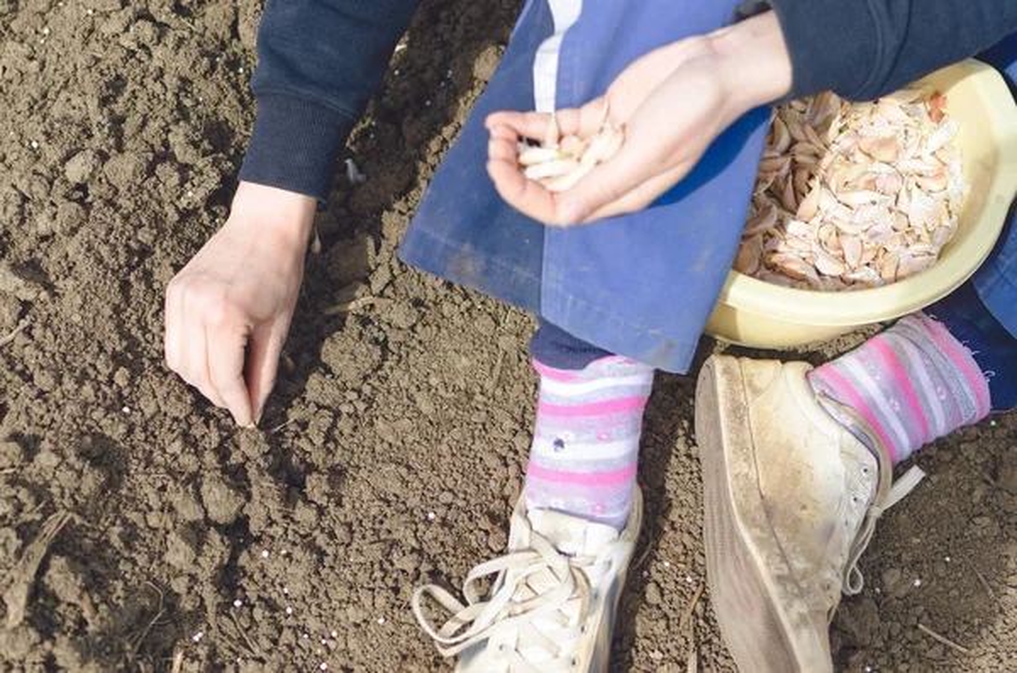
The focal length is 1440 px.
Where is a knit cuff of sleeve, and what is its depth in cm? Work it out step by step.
Position in the image: (295, 144)
Edges: (250, 182), (334, 111)
Apparent size = sqrt((334 - 250)^2 + (182 - 111)^2) = 110 px
Real size ≈ 6.7 cm
Distance from the camera = focal length * real size / apparent size = 1440 * 6.7 / 110 = 87.7 cm
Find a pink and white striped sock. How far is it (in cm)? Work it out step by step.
Position in the image: (907, 385)
Edges: (812, 385), (987, 385)
Apparent size = 987 - 812 = 175 px
Real size ≈ 11.5 cm
Distance from the camera = focal length * real size / apparent size = 1440 * 11.5 / 175 = 94.6 cm
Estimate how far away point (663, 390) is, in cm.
99.5
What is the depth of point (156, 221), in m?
0.94
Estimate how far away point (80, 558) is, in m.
0.85
